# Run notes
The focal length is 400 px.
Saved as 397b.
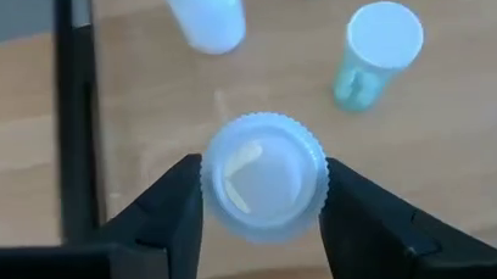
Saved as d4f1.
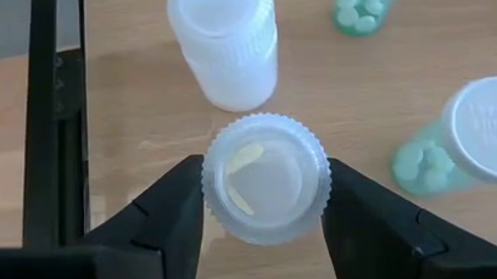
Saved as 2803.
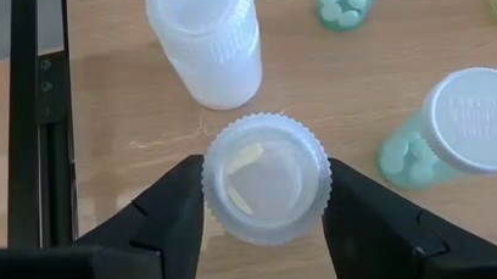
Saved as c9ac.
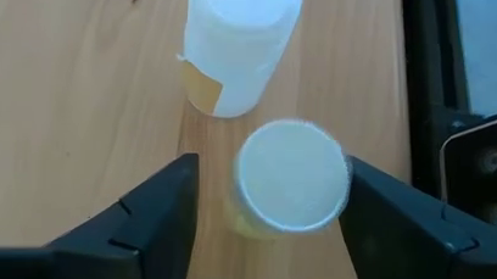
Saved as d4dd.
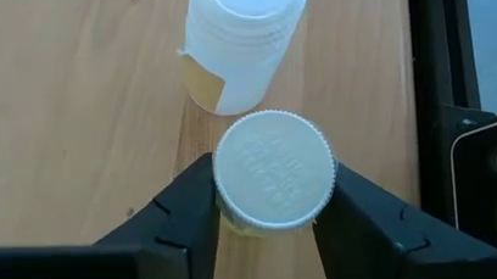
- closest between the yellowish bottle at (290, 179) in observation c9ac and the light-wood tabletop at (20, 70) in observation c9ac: The yellowish bottle.
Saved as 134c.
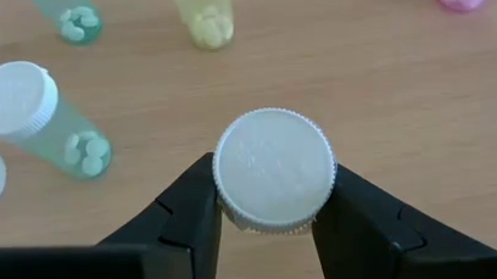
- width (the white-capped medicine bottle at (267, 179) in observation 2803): 0.030 m.
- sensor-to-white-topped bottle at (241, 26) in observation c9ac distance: 0.107 m.
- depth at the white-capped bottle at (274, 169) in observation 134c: 0.088 m.
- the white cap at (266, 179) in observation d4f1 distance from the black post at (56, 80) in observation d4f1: 0.093 m.
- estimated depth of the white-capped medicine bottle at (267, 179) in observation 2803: 0.095 m.
